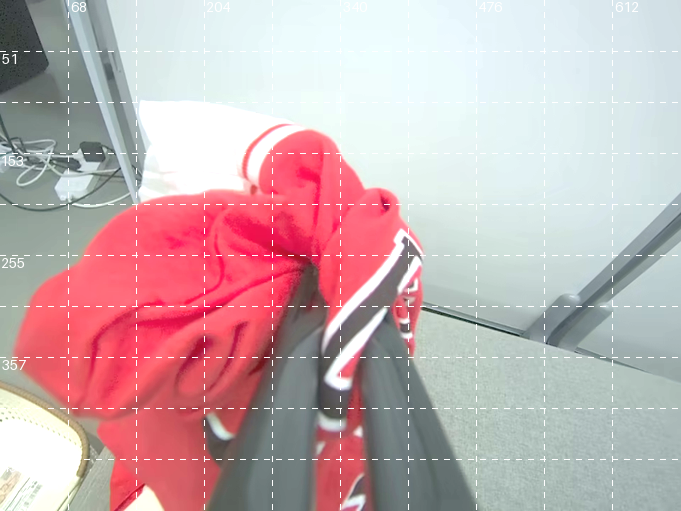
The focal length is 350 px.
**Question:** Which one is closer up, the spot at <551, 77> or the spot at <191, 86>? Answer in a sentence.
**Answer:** The spot at <551, 77> is the nearer one.

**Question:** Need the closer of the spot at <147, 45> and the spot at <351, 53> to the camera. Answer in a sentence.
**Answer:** The spot at <351, 53> sits closer.

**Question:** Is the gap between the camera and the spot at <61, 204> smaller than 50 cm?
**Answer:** no

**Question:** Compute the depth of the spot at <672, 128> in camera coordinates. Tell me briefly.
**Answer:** Somewhere near 45.8 cm.

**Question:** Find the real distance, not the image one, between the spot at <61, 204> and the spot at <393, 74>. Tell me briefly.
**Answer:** Looks like 103.9 cm.

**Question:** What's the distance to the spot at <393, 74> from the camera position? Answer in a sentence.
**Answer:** Its depth is about 52.4 cm.

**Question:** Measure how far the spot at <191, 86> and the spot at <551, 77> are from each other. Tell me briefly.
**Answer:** ~61.1 cm

